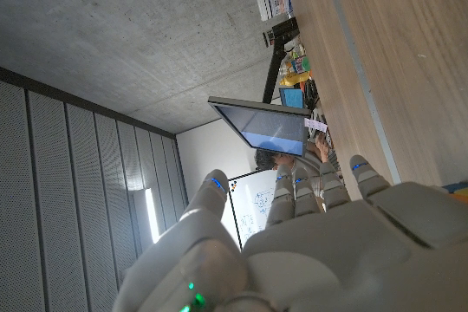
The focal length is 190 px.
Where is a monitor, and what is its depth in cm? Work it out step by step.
Location: (267, 124)
Endpoints: (225, 121), (307, 133)
Size in the image = √((307 - 225)² + (133 - 121)²) = 83 px
Actual size ≈ 35.5 cm
Depth = focal length · actual size / size in the image = 190 · 35.5 / 83 = 81.3 cm
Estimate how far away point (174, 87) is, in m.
1.64
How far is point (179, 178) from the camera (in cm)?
240.8
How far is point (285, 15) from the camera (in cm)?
125.0
